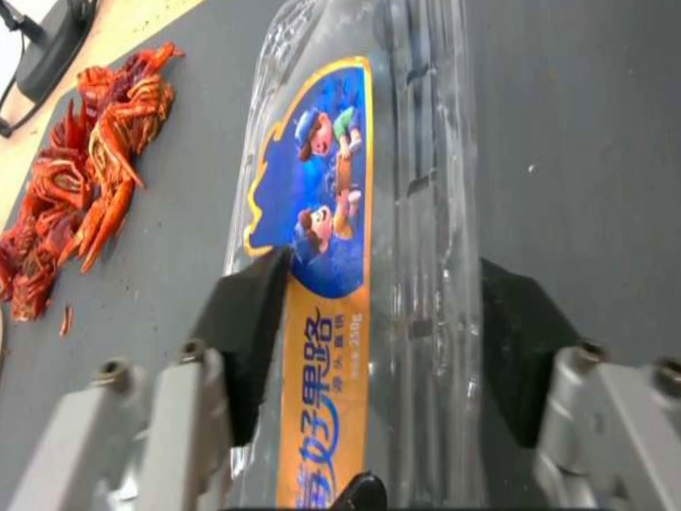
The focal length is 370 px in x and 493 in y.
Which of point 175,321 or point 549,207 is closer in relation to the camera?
point 549,207

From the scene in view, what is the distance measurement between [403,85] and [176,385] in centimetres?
11.0

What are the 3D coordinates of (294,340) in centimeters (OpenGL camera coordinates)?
(-1.5, -2.1, -12.0)

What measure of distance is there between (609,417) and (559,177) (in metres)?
0.08

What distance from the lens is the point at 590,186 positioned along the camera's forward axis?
126mm

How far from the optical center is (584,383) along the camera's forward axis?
0.250 feet

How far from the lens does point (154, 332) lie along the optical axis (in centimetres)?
22.5

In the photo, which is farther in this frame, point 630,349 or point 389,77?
point 389,77

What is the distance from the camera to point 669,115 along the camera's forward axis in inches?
4.76

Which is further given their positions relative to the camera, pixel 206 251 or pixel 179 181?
pixel 179 181

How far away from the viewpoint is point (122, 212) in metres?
0.29

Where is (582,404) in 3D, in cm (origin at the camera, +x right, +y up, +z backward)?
(5.1, -2.4, -7.7)

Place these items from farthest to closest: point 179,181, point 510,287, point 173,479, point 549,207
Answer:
point 179,181 > point 549,207 > point 510,287 > point 173,479

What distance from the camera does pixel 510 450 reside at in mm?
110

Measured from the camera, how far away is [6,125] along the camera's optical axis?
57.1cm

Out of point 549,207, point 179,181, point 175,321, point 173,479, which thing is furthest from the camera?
point 179,181

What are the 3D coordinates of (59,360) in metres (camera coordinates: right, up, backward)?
(-0.212, -0.059, -0.275)

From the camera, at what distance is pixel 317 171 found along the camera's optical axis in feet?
0.43

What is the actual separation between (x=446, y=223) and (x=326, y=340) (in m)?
0.05

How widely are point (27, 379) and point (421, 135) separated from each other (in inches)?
13.28

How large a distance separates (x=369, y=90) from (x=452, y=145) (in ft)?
0.12

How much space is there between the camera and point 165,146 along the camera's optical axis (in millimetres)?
296
